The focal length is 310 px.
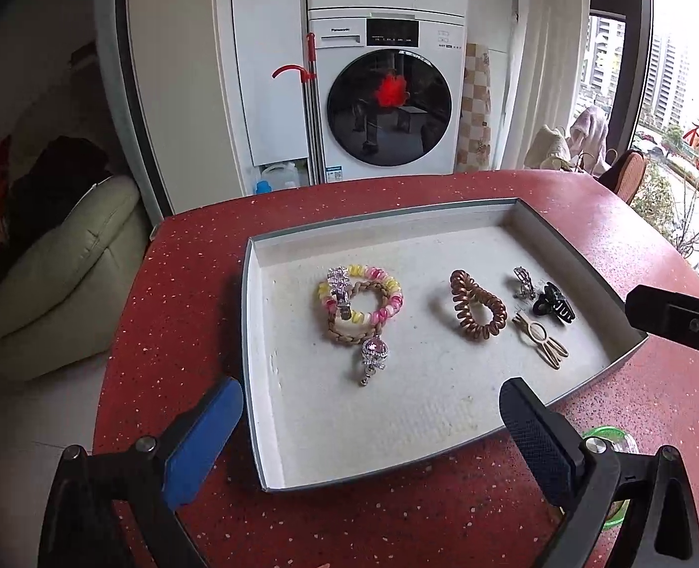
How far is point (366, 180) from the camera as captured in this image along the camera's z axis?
41.3 centimetres

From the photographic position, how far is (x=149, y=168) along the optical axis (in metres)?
0.765

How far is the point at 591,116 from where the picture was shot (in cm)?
59.2

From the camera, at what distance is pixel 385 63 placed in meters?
0.908

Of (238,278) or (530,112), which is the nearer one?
(238,278)

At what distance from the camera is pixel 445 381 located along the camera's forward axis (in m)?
0.191

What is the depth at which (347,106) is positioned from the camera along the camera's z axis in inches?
39.88

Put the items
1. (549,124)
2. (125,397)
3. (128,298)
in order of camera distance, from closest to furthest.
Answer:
(125,397), (128,298), (549,124)

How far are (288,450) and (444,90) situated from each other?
4.180ft

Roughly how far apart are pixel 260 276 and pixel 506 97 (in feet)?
5.027

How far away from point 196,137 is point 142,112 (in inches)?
7.86

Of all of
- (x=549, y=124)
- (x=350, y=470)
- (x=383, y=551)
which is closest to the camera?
(x=383, y=551)

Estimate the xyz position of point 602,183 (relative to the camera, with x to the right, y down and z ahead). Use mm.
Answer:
(736, -304, 642)

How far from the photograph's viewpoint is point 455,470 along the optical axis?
0.493 ft

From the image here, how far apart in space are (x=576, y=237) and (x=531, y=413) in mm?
336

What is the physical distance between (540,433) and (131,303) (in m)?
0.351

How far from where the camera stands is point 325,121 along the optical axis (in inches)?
40.92

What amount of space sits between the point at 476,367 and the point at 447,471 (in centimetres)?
7.6

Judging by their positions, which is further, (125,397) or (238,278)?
(238,278)

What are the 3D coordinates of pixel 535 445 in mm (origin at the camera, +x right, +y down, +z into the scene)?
(56, 49, 71)

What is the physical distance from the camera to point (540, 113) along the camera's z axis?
0.884 metres

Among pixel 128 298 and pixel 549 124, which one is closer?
pixel 128 298

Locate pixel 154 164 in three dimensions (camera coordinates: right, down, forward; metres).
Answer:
(-0.609, -0.368, 0.762)
